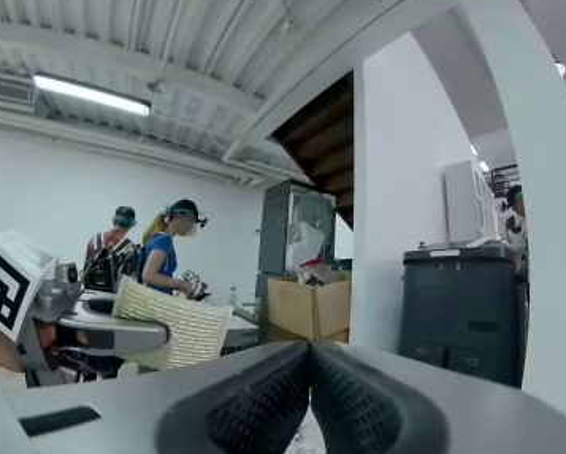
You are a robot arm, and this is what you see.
Find out if point (294, 265) is farther than 1 metre from the camera
Options: No | Yes
Answer: Yes
If I'm looking through this camera, how far away is point (325, 199)?
Options: 1.6 metres | 2.4 metres
Answer: 2.4 metres
Compute the depth of point (251, 161) in camera coordinates.
Options: 1.8 metres | 3.5 metres
Answer: 3.5 metres
